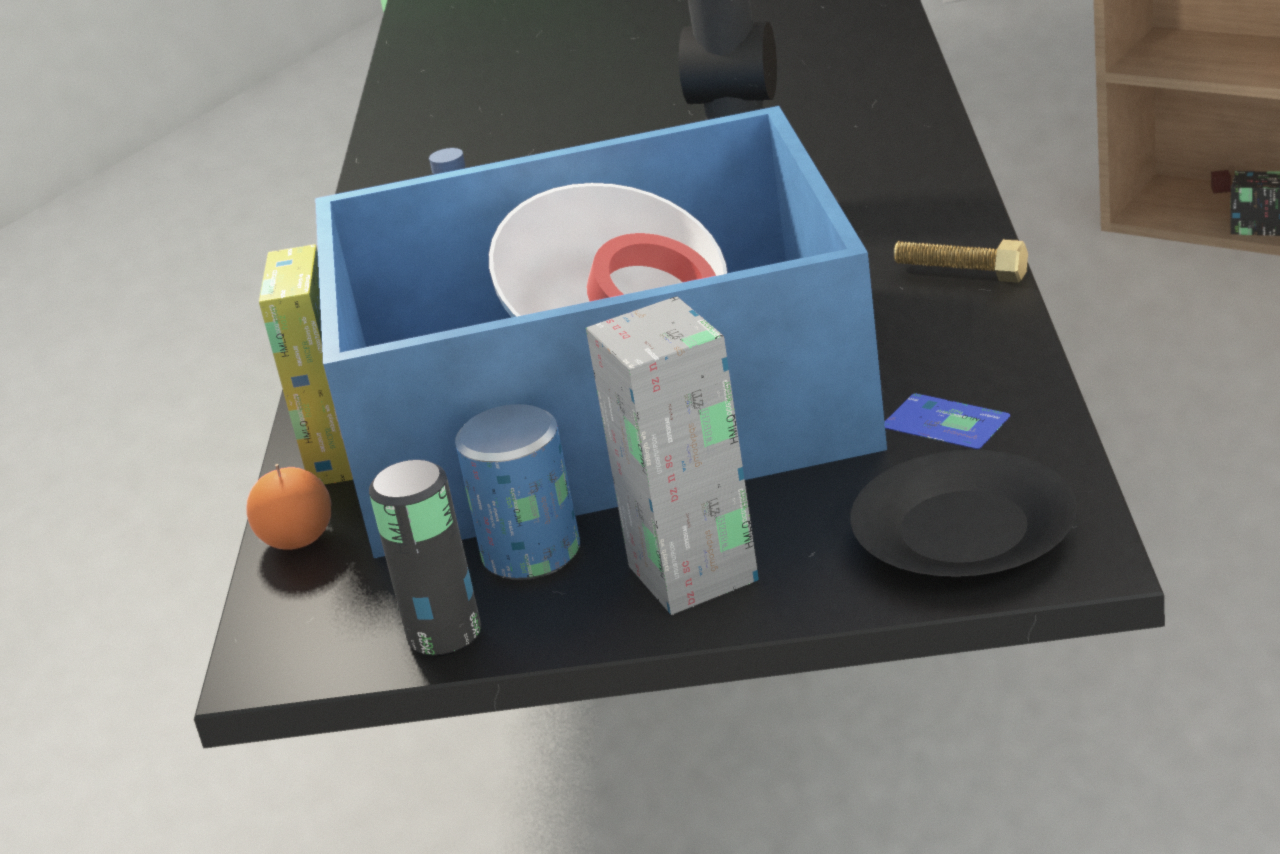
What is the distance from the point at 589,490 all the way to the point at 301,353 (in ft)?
0.82

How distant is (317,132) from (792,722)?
7.273 ft

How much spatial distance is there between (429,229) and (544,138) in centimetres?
49.3

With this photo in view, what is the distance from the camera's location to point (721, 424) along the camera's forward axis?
4.466ft

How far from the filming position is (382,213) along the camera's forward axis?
1.70m

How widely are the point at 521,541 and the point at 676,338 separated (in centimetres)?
21.3

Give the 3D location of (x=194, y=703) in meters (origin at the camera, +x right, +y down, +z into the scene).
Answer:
(-0.562, 0.349, 2.556)

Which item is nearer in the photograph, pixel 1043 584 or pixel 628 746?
pixel 1043 584

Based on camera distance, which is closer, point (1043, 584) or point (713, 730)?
point (1043, 584)

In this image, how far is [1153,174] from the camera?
3396 millimetres

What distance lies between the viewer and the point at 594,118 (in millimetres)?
2211

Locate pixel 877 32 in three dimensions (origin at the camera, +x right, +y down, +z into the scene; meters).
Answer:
(0.271, -0.449, 2.307)

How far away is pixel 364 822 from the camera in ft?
7.59

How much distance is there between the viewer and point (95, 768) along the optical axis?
2.47 meters

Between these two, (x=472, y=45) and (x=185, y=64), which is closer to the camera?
(x=472, y=45)

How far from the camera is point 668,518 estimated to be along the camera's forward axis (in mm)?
1376

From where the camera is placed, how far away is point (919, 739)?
2297mm
